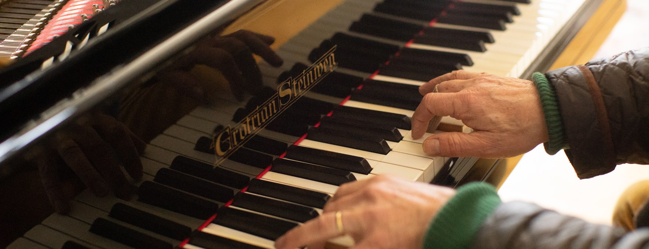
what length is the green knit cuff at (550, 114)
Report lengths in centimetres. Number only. 8.9
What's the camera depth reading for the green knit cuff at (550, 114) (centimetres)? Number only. 84.3
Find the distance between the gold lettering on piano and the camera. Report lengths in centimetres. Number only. 80.8
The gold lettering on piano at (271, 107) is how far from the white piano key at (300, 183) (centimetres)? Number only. 8.5
